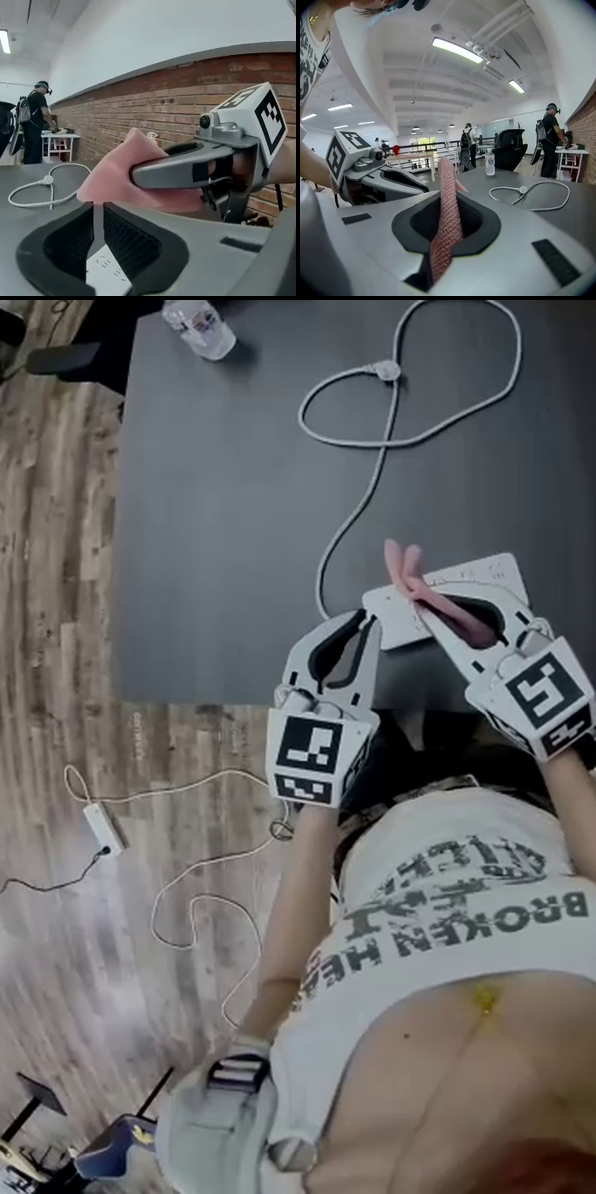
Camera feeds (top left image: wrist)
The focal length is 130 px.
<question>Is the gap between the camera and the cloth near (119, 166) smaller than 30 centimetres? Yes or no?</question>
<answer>yes</answer>
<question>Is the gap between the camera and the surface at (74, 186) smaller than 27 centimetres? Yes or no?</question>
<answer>no</answer>
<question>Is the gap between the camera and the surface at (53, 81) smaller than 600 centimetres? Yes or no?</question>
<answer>yes</answer>
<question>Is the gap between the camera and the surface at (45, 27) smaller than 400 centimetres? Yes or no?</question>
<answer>yes</answer>
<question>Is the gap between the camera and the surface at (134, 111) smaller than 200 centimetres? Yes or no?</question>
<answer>yes</answer>
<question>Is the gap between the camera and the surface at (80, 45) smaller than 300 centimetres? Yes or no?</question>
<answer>yes</answer>
